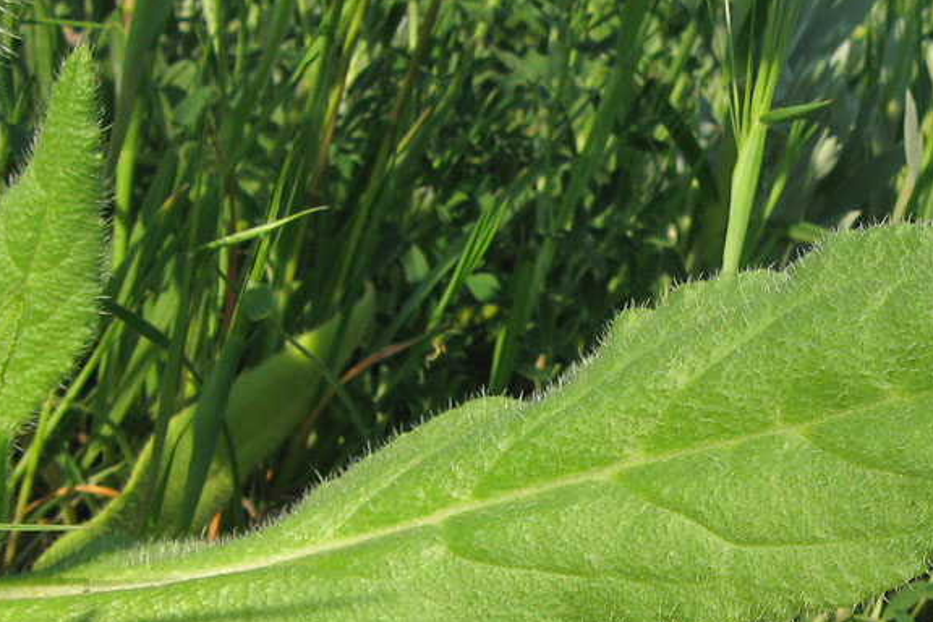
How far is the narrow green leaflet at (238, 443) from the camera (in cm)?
37.0
